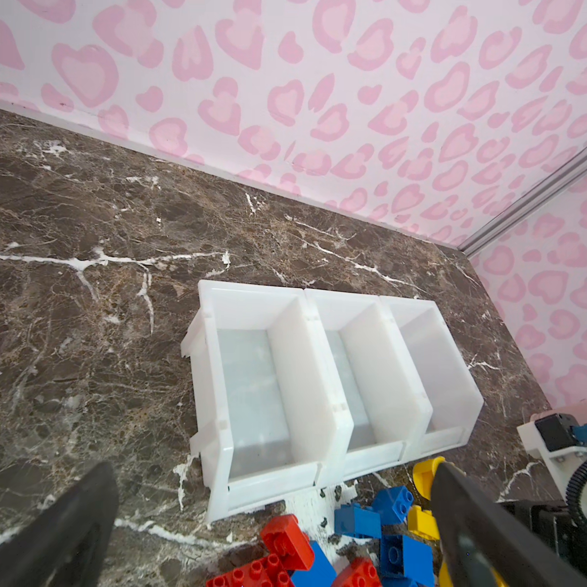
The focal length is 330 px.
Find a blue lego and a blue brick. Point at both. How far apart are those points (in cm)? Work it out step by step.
Blue lego: pixel (356, 520), depth ≈ 31.2 cm
Blue brick: pixel (405, 555), depth ≈ 31.4 cm
Gap in the image plane ≈ 5.8 cm
Depth gap = 31.4 - 31.2 = 0.2 cm
Distance = √(gap in the image plane² + depth gap²) = √(5.8² + 0.2²) = 5.8 cm
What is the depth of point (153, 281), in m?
0.373
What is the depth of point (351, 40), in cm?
44.7
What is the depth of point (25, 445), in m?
0.249
